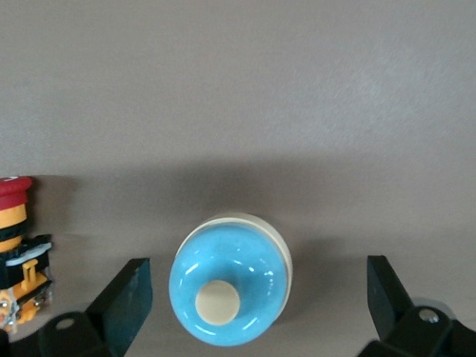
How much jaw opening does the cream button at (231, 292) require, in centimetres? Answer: 2.0
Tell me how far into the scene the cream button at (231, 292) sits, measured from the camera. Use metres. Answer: 0.164
